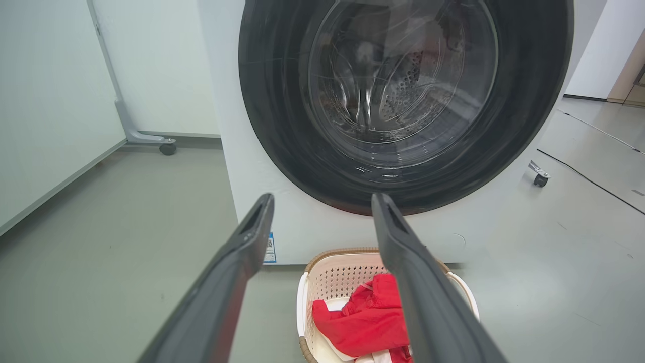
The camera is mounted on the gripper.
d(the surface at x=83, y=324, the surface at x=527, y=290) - 111.8 centimeters
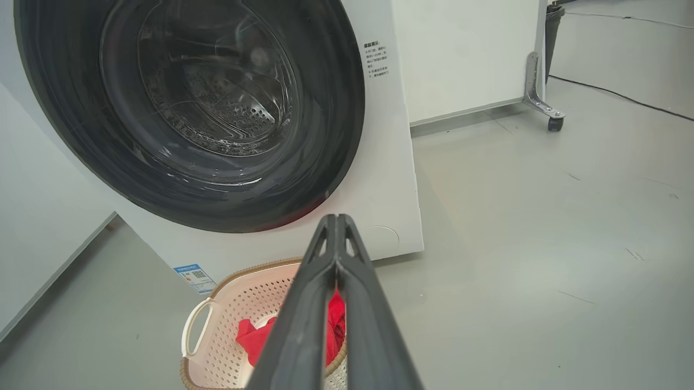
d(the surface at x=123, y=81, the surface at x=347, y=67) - 35.2 centimeters
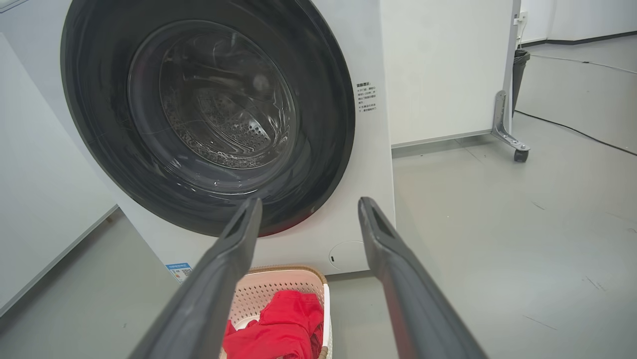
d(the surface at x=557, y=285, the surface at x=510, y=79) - 80.1 centimeters
